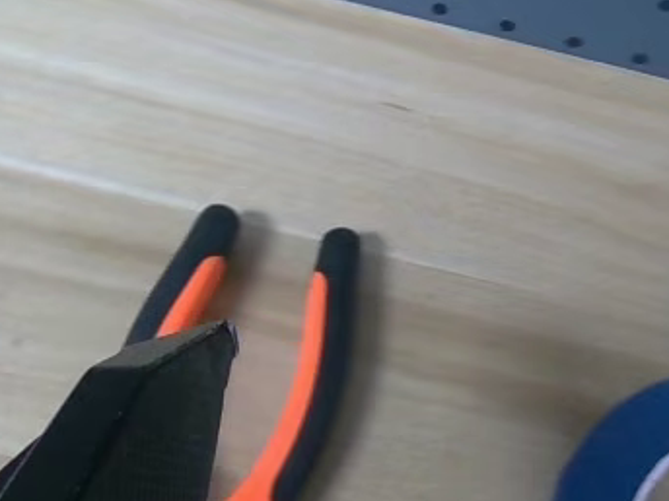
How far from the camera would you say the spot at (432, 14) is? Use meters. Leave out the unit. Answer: 0.270
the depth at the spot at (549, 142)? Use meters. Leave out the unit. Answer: 0.247
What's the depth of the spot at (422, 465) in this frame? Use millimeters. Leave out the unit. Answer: 188
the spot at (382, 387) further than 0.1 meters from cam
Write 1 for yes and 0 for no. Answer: 1
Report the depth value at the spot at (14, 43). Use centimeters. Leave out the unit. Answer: 25.7
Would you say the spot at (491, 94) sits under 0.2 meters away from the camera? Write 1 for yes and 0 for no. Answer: 0
